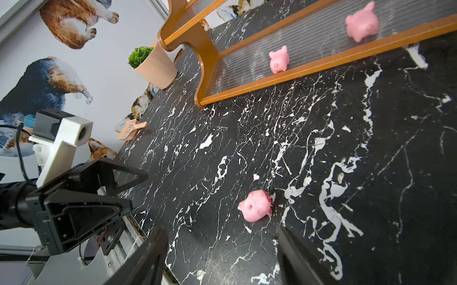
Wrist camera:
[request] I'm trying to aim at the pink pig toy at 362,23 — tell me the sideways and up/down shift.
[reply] Roughly 19.1cm to the right and 12.9cm up.
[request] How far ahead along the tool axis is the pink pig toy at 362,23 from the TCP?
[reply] Something like 20.4cm.
